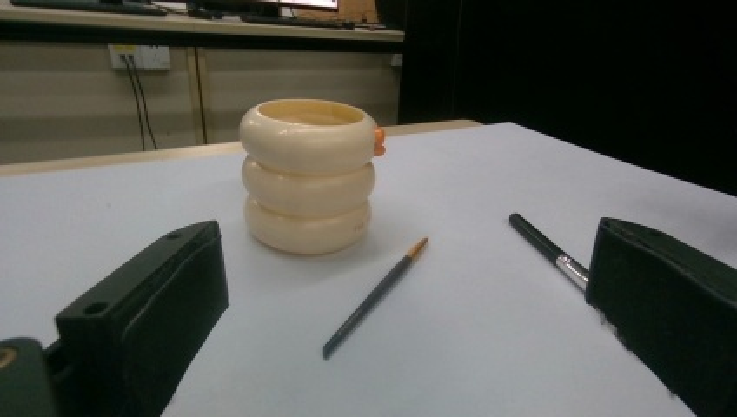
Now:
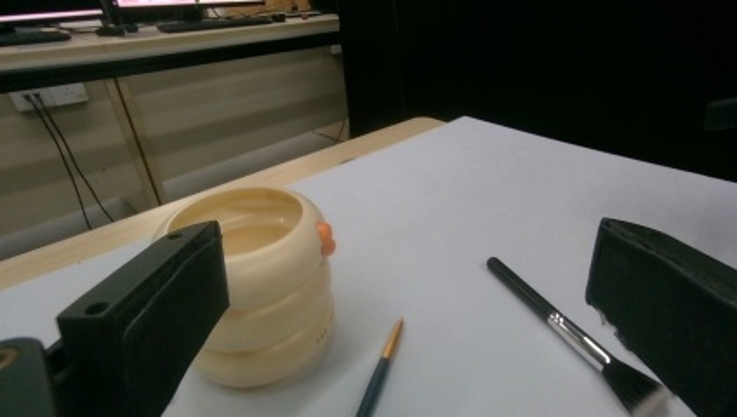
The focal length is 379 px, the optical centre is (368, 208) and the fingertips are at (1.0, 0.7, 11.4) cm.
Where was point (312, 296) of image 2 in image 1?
[356, 187]
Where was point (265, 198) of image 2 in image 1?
[331, 113]
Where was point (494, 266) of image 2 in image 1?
[515, 221]
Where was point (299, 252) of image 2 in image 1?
[353, 142]
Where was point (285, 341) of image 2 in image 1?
[326, 220]
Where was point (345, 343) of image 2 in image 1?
[374, 245]
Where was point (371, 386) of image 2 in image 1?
[394, 270]
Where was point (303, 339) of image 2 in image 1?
[342, 224]
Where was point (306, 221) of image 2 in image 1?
[365, 123]
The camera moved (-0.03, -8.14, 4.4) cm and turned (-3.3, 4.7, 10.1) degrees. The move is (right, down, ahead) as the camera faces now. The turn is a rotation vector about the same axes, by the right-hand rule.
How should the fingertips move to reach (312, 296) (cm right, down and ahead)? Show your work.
Same point in image 1: (356, 187)
Lens distortion: small
With the camera's turn undone = (356, 187) rotated by (3.3, -4.7, -10.1) degrees = (319, 170)
Shift in y = 170 − 296 = -126 px
Pixels from centre = 170 − 208 = -38 px
Depth = (focal length × move down − pixels from centre × move ahead) ÷ shift = (379 × (-8.14) − (-38) × 4.4) ÷ (-126) = (-3085.06 − (-167.2)) ÷ (-126) = -2917.86 ÷ (-126) = 23.2 cm
Right of the camera = (x − centre x) × depth ÷ focal length = (312 − 368) × 23.2 ÷ 379 = -3.4 cm
Down from the camera = (y − centre y) × depth ÷ focal length = (296 − 208) × 23.2 ÷ 379 = 5.4 cm
Offset = (right, down, depth) − fingertips = (-3.4, 5.4, 23.2) − (1.0, 0.7, 11.4) = (-4.4, 4.7, 11.8) cm
Between the fingers? no
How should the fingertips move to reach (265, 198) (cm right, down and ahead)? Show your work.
Same point in image 1: (331, 113)
Lens distortion: small
With the camera's turn undone = (331, 113) rotated by (3.3, -4.7, -10.1) degrees = (280, 99)
Shift in y = 99 − 198 = -99 px
Pixels from centre = 99 − 208 = -109 px
Depth = (focal length × move down − pixels from centre × move ahead) ÷ shift = (379 × (-8.14) − (-109) × 4.4) ÷ (-99) = (-3085.06 − (-479.6)) ÷ (-99) = -2605.46 ÷ (-99) = 26.3 cm
Right of the camera = (x − centre x) × depth ÷ focal length = (265 − 368) × 26.3 ÷ 379 = -7.1 cm
Down from the camera = (y − centre y) × depth ÷ focal length = (198 − 208) × 26.3 ÷ 379 = -0.7 cm
Offset = (right, down, depth) − fingertips = (-7.1, -0.7, 26.3) − (1.0, 0.7, 11.4) = (-8.1, -1.4, 14.9) cm
Between the fingers? no
